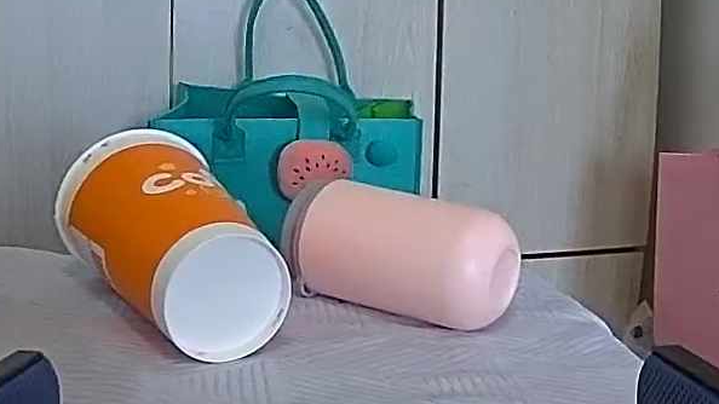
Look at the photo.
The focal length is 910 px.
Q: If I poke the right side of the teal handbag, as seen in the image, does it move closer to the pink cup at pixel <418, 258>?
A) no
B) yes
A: A
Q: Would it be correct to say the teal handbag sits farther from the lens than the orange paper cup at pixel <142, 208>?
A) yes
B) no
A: A
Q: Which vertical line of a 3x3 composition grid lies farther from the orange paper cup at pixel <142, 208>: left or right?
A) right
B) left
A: A
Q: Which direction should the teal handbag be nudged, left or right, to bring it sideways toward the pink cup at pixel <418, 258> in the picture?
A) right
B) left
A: A
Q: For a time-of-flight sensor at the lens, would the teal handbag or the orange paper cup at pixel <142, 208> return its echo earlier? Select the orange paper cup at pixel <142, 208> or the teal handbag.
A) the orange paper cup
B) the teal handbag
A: A
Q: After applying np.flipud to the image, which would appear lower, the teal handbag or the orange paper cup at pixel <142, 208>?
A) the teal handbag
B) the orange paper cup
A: A
